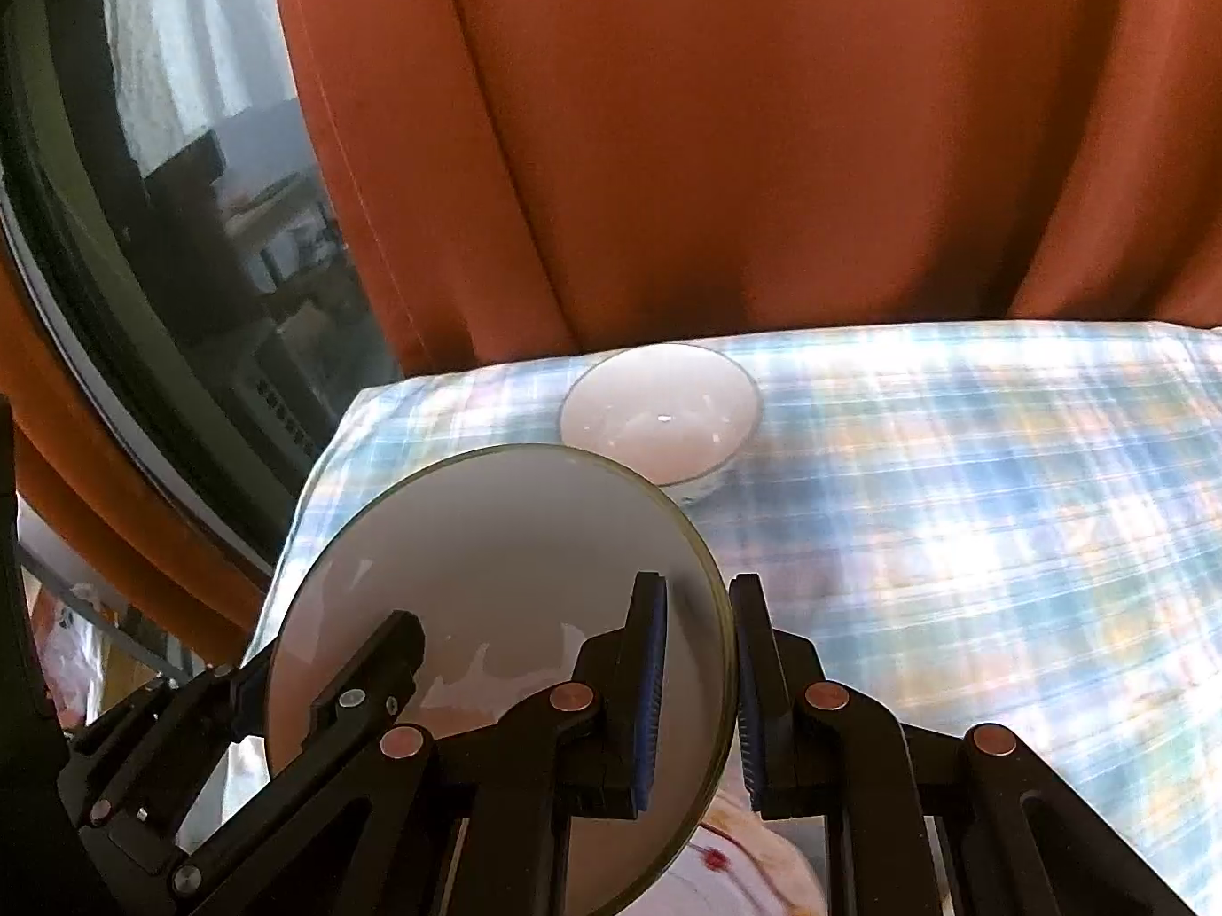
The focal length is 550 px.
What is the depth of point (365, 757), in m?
0.058
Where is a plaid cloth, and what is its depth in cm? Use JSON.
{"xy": [1098, 540], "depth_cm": 32.1}
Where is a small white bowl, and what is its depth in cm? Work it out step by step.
Pixel: (669, 411)
Opposite edges: (588, 370), (740, 449)
Size in pixels = sqrt((740 - 588)**2 + (449 - 370)**2) = 171 px
Physical size ~ 11.6 cm
Distance = focal length * physical size / size in pixels = 550 * 11.6 / 171 = 37.3 cm
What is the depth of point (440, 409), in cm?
45.3
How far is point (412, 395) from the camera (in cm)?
46.8
